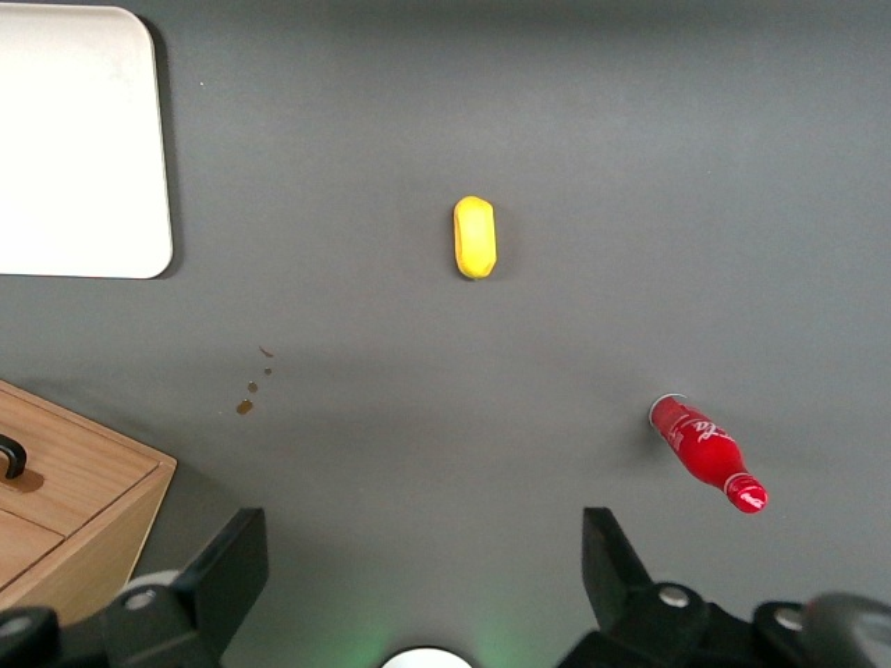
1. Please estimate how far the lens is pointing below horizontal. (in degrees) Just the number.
77
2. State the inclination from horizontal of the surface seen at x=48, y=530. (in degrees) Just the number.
90
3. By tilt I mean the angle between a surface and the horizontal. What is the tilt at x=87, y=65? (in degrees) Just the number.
1
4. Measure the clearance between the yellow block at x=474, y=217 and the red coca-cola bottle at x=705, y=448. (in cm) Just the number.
24.2
